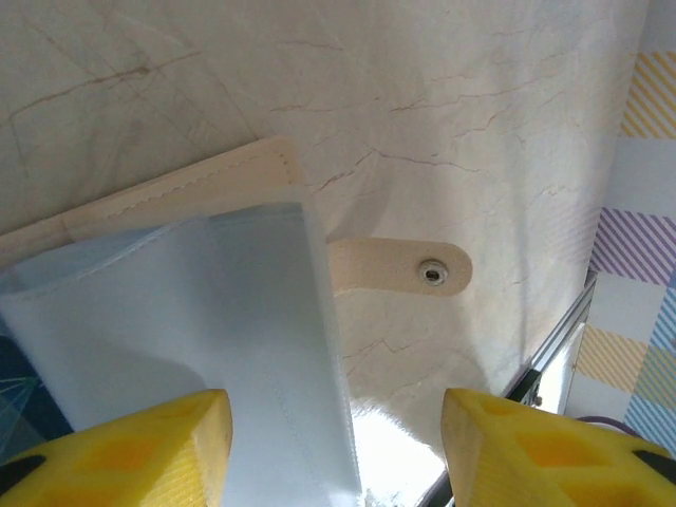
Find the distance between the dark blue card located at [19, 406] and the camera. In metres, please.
0.078
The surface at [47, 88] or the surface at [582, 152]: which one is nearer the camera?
surface at [47, 88]
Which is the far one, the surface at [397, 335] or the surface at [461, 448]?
surface at [397, 335]
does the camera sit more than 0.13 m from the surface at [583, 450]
No.
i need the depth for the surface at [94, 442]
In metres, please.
0.067
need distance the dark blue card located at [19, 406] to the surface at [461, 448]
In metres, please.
0.086
